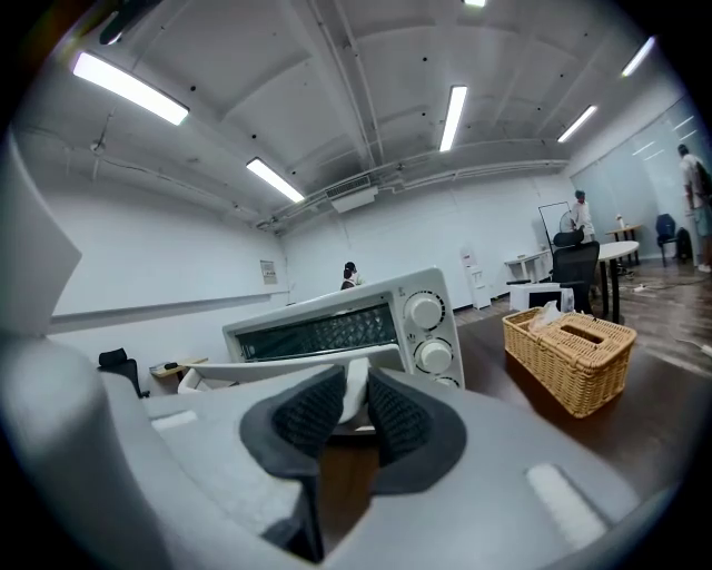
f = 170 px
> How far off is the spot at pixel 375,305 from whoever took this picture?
Looks like 0.235 m.
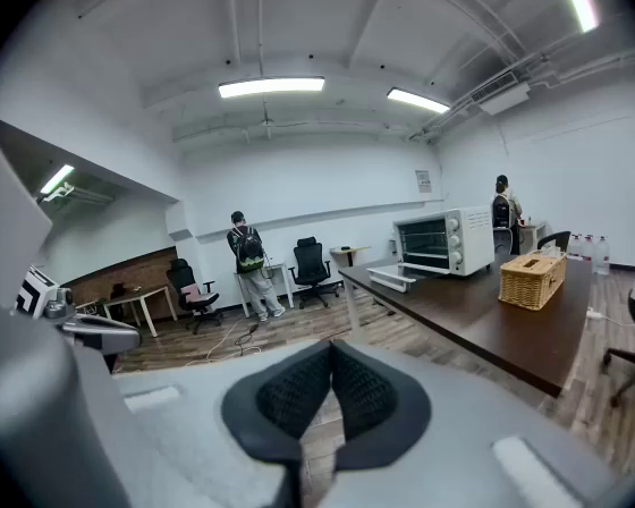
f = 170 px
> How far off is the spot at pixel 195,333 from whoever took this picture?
Looks like 2.181 m.
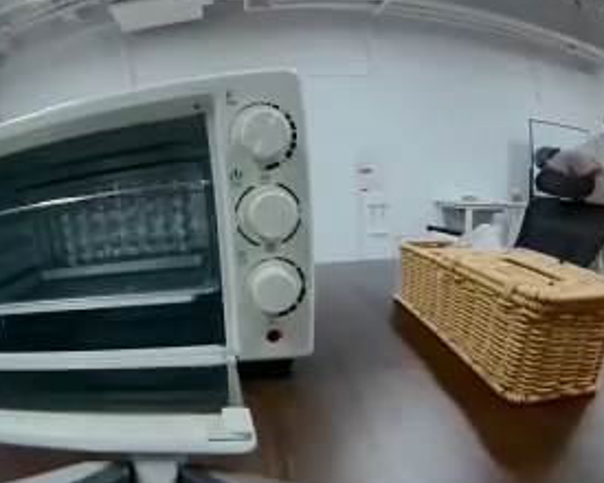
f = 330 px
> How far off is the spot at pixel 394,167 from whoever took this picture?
Looks like 4.095 m.
